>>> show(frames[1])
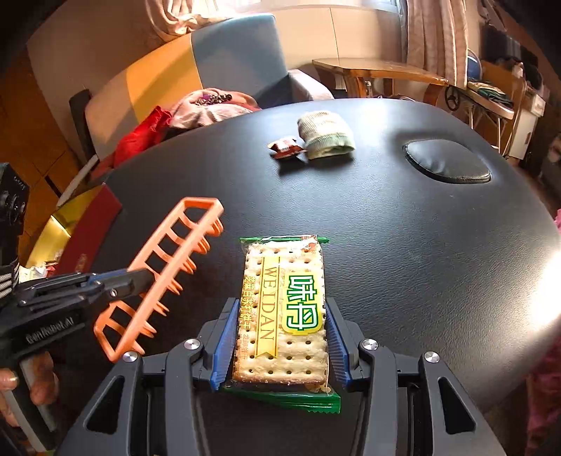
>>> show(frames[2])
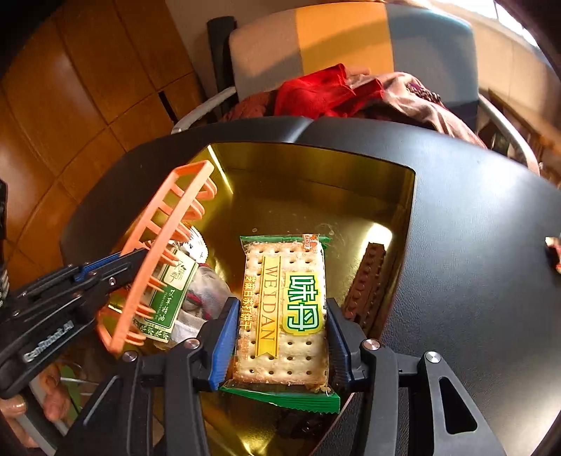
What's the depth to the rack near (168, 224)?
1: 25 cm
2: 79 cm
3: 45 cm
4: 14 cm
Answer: 4: 14 cm
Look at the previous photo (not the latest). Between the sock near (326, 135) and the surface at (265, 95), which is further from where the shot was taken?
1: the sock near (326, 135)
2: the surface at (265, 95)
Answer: 2: the surface at (265, 95)
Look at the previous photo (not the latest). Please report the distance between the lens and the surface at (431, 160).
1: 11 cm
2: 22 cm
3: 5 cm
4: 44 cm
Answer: 2: 22 cm
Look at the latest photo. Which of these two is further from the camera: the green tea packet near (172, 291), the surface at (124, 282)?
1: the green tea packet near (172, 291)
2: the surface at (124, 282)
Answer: 1: the green tea packet near (172, 291)
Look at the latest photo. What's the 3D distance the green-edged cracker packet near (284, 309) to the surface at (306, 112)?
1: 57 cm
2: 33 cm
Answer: 1: 57 cm
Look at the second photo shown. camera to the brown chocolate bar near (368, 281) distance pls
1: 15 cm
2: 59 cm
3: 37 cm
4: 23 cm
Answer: 1: 15 cm
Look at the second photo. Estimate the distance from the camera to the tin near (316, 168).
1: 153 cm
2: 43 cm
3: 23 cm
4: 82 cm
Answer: 3: 23 cm
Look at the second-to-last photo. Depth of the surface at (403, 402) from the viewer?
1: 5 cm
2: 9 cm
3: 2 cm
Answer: 2: 9 cm
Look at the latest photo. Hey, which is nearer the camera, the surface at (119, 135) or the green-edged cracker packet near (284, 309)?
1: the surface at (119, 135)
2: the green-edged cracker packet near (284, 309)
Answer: 2: the green-edged cracker packet near (284, 309)
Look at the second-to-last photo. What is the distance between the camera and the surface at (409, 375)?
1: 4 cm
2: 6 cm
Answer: 2: 6 cm
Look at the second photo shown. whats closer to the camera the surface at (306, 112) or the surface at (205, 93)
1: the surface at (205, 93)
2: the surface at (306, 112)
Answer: 2: the surface at (306, 112)
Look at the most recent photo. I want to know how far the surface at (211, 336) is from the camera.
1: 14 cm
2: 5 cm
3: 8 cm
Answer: 3: 8 cm
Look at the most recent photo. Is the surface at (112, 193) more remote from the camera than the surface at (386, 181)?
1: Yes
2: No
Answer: 1: Yes
